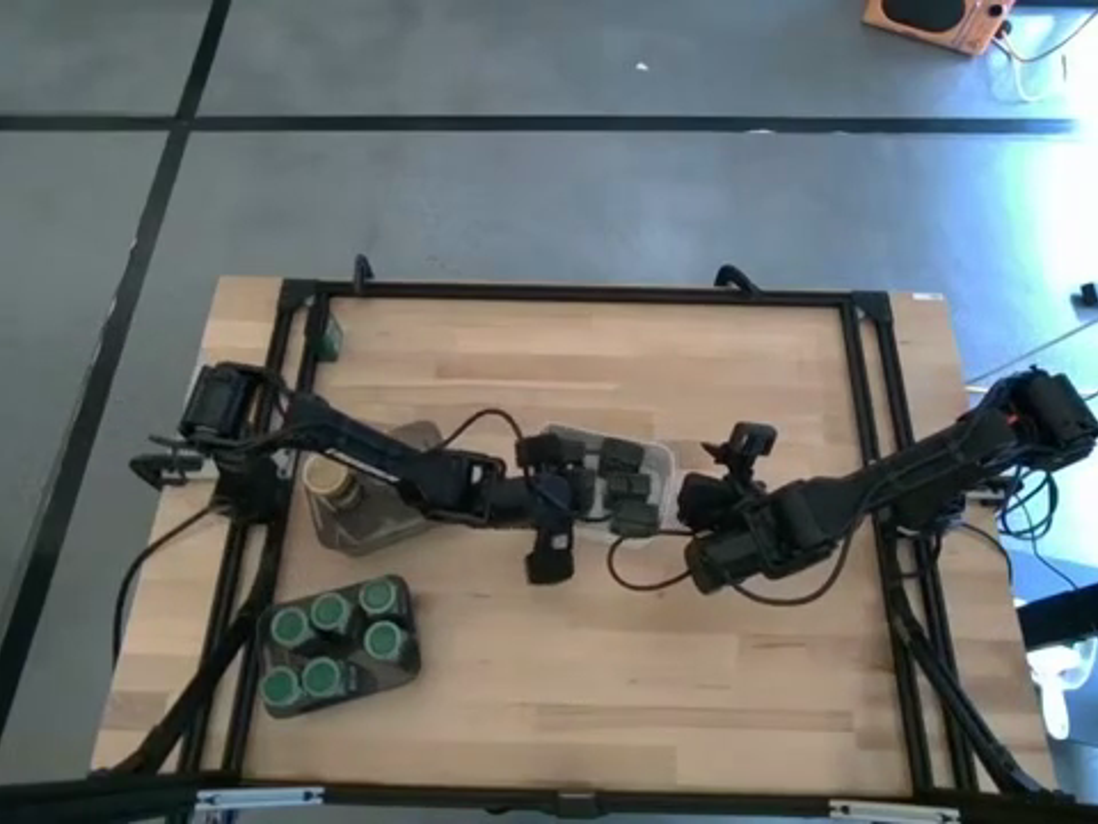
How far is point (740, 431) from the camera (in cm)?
84.7
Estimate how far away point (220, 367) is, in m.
0.716
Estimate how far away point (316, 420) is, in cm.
70.5
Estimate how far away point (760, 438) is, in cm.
85.1
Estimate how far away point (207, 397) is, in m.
0.690
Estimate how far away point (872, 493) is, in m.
0.705
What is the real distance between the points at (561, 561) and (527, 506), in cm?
14.4
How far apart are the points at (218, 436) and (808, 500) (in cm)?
57.8
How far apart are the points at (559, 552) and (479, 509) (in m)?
0.148
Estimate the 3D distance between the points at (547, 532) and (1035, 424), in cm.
54.9
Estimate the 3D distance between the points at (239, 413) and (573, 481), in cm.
38.2
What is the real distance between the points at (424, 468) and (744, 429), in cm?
36.7
